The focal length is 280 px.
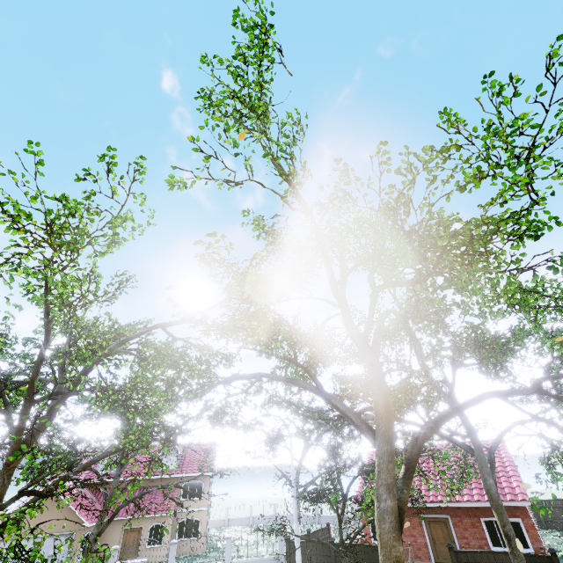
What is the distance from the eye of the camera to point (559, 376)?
688 cm

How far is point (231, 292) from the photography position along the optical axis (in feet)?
16.0

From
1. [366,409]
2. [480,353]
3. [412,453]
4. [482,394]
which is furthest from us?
[480,353]

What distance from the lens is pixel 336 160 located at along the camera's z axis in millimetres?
7043

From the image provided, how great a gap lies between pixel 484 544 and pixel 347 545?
964cm

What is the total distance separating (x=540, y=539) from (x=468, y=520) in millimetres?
3287

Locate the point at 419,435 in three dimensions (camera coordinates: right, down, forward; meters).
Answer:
(3.07, 3.42, 6.27)

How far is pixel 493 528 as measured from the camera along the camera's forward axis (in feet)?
53.4

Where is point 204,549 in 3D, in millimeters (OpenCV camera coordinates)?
(-7250, 25231, 26516)

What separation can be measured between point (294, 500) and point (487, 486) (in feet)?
29.2

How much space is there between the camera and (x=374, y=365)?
7.05 meters

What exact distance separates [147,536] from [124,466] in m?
11.4

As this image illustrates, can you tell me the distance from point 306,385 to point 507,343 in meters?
10.9

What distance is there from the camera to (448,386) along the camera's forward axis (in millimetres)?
14969

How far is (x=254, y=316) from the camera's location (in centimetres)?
455

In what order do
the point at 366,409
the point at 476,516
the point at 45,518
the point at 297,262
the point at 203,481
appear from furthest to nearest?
the point at 203,481 → the point at 45,518 → the point at 476,516 → the point at 297,262 → the point at 366,409

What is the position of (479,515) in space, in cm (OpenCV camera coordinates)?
(1181, 1396, 1677)

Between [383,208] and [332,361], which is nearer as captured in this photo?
[383,208]

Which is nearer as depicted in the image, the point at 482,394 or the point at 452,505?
the point at 482,394

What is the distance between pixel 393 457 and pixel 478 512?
699 inches

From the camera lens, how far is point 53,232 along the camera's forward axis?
7027 millimetres

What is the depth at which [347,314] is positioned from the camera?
28.7ft

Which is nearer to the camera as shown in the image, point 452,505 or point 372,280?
point 372,280
